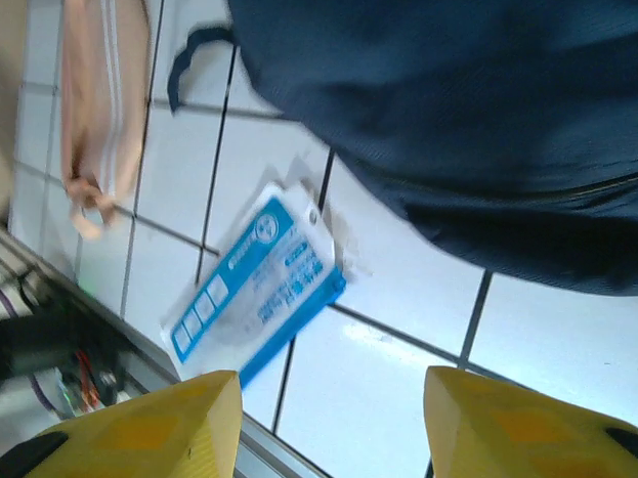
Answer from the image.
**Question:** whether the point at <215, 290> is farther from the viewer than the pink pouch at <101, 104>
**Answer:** No.

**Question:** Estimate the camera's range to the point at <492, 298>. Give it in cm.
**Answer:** 18.0cm.

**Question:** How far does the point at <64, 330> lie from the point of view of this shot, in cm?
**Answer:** 39.1cm.

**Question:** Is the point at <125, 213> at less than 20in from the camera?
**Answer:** Yes.

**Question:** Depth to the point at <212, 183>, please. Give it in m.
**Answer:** 0.294m.

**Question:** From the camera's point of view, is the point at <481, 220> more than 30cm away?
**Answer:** No.

